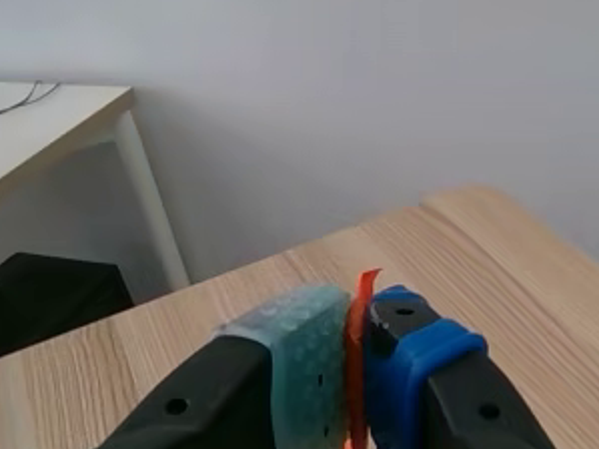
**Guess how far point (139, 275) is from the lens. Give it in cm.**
Estimated at 155 cm.

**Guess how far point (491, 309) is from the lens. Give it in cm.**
Estimated at 66 cm.

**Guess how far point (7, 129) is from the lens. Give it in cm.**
Estimated at 128 cm.

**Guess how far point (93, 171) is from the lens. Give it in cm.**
Estimated at 144 cm.

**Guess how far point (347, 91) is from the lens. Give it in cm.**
Estimated at 114 cm.

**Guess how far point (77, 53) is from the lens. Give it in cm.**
Estimated at 136 cm.

